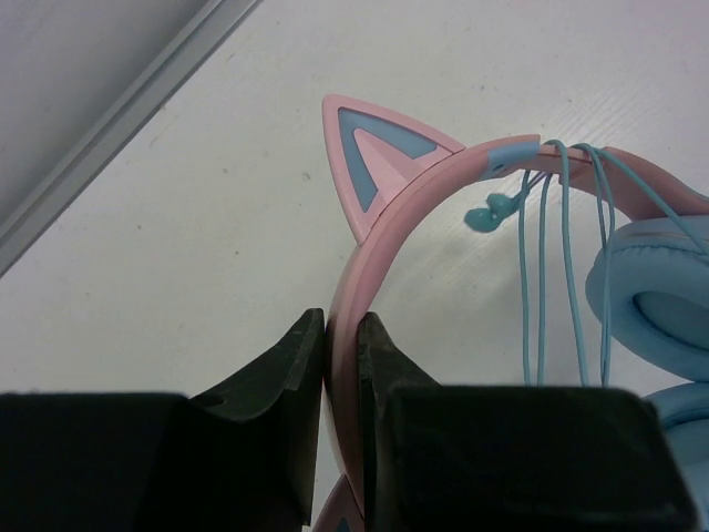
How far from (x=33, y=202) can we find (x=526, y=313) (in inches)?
20.60

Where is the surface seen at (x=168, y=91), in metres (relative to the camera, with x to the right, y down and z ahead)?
(-0.194, -0.185, 0.441)

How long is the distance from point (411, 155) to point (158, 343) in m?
0.362

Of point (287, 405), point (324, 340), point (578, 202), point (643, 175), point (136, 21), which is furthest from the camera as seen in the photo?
point (136, 21)

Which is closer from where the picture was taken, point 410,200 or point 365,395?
point 365,395

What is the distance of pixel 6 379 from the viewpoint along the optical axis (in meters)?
0.450

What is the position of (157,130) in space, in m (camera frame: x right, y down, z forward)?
(-0.201, -0.142, 0.432)

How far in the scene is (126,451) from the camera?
0.033 meters

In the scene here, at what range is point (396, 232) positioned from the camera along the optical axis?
140 mm

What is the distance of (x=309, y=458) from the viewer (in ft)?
0.344

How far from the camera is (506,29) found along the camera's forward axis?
1.243 ft

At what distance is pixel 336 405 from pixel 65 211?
450 millimetres

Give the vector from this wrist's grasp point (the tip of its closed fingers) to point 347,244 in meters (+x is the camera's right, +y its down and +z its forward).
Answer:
(-0.003, -0.041, 0.246)

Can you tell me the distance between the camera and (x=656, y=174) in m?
0.171

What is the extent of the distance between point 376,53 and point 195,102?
0.183 metres

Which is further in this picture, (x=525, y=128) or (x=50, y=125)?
(x=50, y=125)

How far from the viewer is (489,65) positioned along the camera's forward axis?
1.248 ft

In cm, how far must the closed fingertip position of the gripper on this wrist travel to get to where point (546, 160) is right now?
10.2

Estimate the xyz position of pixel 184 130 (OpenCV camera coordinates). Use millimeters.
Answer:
(-172, -141, 427)

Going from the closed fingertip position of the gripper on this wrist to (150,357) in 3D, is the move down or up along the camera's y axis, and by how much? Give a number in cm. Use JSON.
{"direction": "down", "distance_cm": 6.8}

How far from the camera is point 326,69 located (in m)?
0.405

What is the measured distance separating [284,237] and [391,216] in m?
0.278

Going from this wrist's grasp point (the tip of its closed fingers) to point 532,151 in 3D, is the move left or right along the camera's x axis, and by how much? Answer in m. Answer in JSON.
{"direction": "right", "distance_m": 0.071}

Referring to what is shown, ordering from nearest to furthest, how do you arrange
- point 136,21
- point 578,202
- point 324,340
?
1. point 324,340
2. point 578,202
3. point 136,21

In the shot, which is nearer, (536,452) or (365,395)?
(536,452)

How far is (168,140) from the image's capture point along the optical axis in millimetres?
430

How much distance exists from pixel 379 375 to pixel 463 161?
9.2cm
